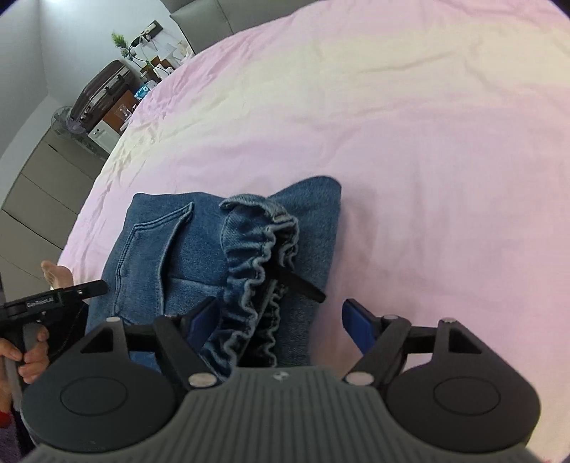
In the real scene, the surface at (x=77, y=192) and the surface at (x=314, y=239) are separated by 287 centimeters, point to point.
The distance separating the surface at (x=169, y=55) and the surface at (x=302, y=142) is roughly 141 centimeters.
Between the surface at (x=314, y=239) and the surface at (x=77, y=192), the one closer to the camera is the surface at (x=314, y=239).
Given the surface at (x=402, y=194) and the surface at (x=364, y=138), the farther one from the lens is the surface at (x=364, y=138).
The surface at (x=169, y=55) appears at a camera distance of 111 centimeters.
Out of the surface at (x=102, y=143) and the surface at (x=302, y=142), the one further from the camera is the surface at (x=102, y=143).
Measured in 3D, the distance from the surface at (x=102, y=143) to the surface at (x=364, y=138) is 195 centimeters.
